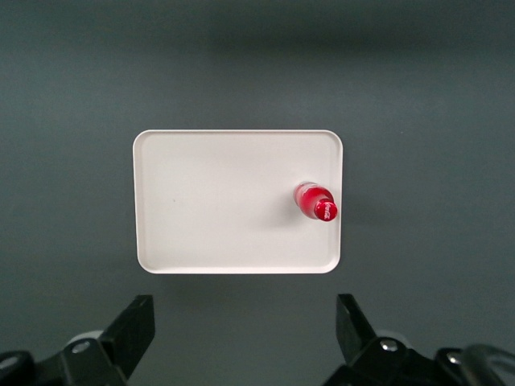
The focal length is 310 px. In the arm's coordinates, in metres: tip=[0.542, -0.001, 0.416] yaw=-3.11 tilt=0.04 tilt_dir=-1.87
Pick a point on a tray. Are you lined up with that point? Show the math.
Tray: at (217, 201)
Going straight down, the gripper lands at: (254, 202)
Gap right in the image ~ -0.066 m
Gap up in the image ~ 0.004 m
Image right, in the arm's axes = (cos(yaw), sin(yaw)) = (cos(-3.11), sin(-3.11)) = (-1.000, -0.032)
Image up, in the arm's axes = (-sin(yaw), cos(yaw)) = (0.032, -1.000)
Move = gap right * image right + gap up * image up = -0.066 * (-1.000, -0.032) + 0.004 * (0.032, -1.000) = (0.066, -0.002) m
Goal = tip + move = (0.542, -0.001) + (0.066, -0.002) = (0.608, -0.003) m
Length of the move = sqrt(0.066**2 + (-0.002)**2) = 0.066 m
Lined up (within 0.02 m)? 0.066 >= 0.02, so no
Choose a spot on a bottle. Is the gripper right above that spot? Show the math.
Bottle: at (315, 201)
Going straight down, the gripper lands at: (254, 202)
Gap right in the image ~ 0.087 m
Gap up in the image ~ 0.017 m
Image right, in the arm's axes = (cos(yaw), sin(yaw)) = (cos(-3.11), sin(-3.11)) = (-1.000, -0.032)
Image up, in the arm's axes = (-sin(yaw), cos(yaw)) = (0.032, -1.000)
Move = gap right * image right + gap up * image up = 0.087 * (-1.000, -0.032) + 0.017 * (0.032, -1.000) = (-0.086, -0.020) m
Goal = tip + move = (0.542, -0.001) + (-0.086, -0.020) = (0.456, -0.021) m
Length of the move = sqrt((-0.086)**2 + (-0.020)**2) = 0.088 m
Lined up (within 0.02 m)? 0.088 >= 0.02, so no
